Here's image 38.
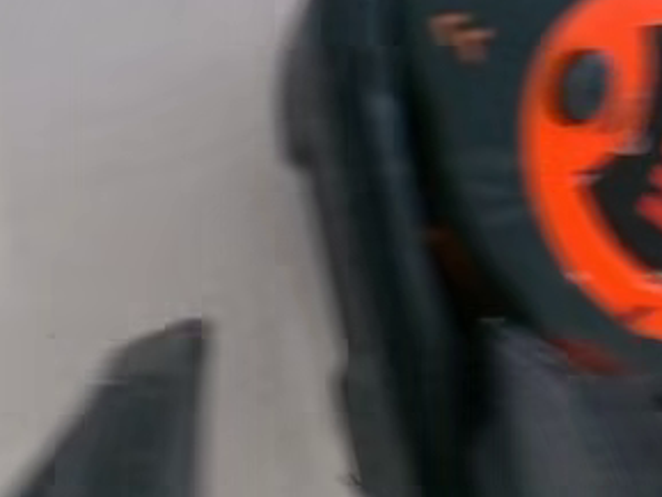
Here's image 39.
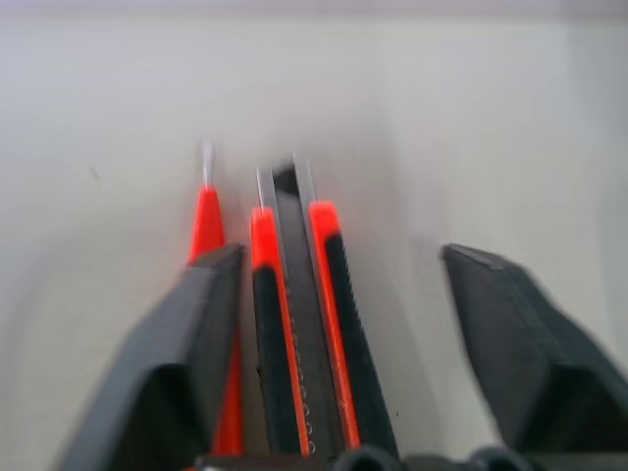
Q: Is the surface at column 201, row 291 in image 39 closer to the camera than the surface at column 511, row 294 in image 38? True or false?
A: True.
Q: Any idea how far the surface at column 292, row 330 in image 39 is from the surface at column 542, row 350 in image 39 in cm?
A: About 5.8 cm.
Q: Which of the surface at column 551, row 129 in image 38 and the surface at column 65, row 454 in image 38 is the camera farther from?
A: The surface at column 551, row 129 in image 38.
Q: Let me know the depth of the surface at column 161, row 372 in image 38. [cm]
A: About 9.3 cm.
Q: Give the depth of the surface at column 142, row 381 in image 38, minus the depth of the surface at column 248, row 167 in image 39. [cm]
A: -3.5 cm.
